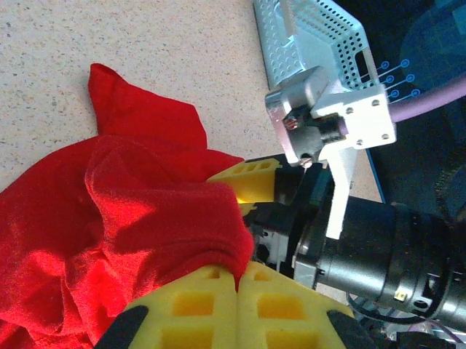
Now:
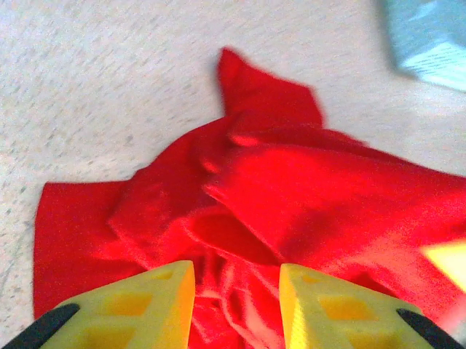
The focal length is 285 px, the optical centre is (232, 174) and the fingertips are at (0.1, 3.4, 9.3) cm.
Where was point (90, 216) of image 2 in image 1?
out of view
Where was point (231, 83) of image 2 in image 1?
[103, 102]
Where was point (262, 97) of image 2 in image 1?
[140, 116]
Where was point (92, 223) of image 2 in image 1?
out of view
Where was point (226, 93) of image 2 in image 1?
[98, 112]
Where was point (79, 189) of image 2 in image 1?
out of view
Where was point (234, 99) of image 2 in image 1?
[107, 119]
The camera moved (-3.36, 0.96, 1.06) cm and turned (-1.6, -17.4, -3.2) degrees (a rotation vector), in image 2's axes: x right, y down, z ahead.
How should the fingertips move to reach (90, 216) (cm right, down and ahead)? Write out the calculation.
Same point in image 1: out of view, so can't triangulate
Depth by eye ≈ 23.3 cm
Right of the camera ≈ -11.8 cm
Down from the camera ≈ 3.5 cm
From the fingertips = (right, down, depth) - fingertips = (-11.8, 3.5, 23.3) - (0.1, 3.4, 9.3) = (-11.9, 0.1, 14.0) cm
Between the fingers? no
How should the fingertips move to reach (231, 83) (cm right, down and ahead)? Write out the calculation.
Same point in image 1: (103, 102)
Lens distortion: small
With the camera's turn undone = (103, 102) rotated by (1.6, 17.4, 3.2) degrees = (201, 95)
Shift in x = 201 - 231 = -30 px
Pixels from centre = 201 - 232 = -31 px
Depth = (focal length × move right - pixels from centre × move ahead) / shift = (285 × (-3.36) - (-31) × 1.06) / (-30) = (-957.6 - (-32.86)) / (-30) = -924.74 / (-30) = 30.8 cm
Right of the camera = (x - centre x) × depth / focal length = (231 - 232) × 30.8 / 285 = -0.1 cm
Down from the camera = (y - centre y) × depth / focal length = (83 - 174) × 30.8 / 285 = -9.8 cm
From the fingertips = (right, down, depth) - fingertips = (-0.1, -9.8, 30.8) - (0.1, 3.4, 9.3) = (-0.2, -13.2, 21.5) cm
Between the fingers? no
